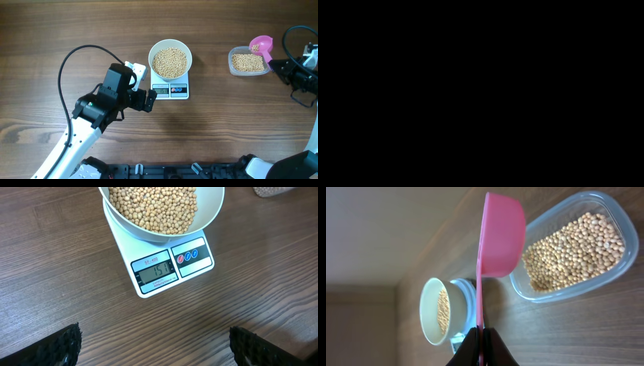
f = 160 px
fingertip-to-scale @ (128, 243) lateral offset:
0.05 m to the left
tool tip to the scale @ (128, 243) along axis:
0.18 m
